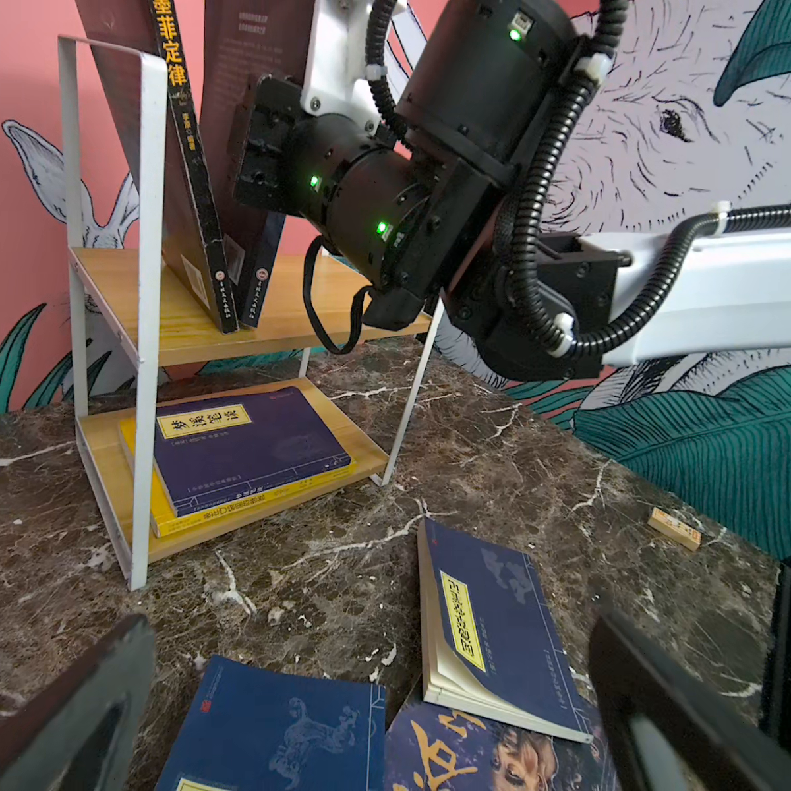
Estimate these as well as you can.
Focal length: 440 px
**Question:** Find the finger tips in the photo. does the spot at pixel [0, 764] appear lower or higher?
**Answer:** lower

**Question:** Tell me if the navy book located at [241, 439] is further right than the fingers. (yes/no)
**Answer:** no

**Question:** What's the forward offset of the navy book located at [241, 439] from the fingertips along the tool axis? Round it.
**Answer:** 33 centimeters

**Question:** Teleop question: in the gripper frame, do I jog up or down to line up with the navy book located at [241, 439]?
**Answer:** down

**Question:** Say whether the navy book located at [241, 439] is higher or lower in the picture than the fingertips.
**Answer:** higher

